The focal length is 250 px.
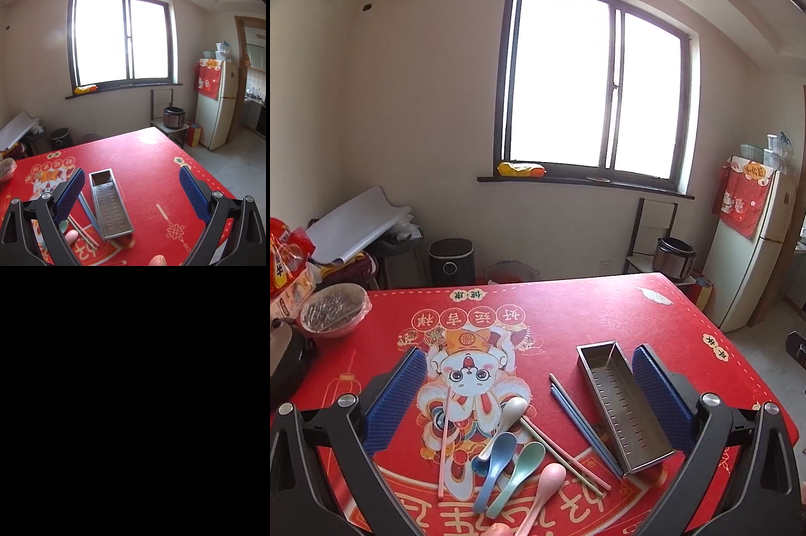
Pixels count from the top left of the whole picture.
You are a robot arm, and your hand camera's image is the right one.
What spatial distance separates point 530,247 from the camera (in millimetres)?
1507

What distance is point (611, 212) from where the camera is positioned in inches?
60.67

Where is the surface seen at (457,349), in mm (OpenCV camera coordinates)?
(-172, 177, 513)

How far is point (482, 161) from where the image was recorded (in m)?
1.214

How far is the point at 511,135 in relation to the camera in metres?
1.296

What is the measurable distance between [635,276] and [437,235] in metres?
1.034

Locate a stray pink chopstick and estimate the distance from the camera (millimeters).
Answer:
[445, 437], 327 millimeters

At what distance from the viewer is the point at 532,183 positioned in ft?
4.348

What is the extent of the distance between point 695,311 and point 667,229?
1200 mm

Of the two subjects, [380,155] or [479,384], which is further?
[380,155]

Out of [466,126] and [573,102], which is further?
[573,102]

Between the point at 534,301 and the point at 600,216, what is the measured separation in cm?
102.1

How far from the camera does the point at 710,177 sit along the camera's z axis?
1.591m

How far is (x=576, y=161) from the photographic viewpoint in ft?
4.863

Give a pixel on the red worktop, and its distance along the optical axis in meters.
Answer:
(570, 313), 0.660 meters

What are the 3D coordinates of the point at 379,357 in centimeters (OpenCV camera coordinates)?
(-34.4, 19.4, 45.0)

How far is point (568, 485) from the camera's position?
278 mm

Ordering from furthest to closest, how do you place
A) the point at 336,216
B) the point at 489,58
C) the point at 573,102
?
the point at 573,102 → the point at 489,58 → the point at 336,216

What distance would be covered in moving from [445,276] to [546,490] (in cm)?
108.0
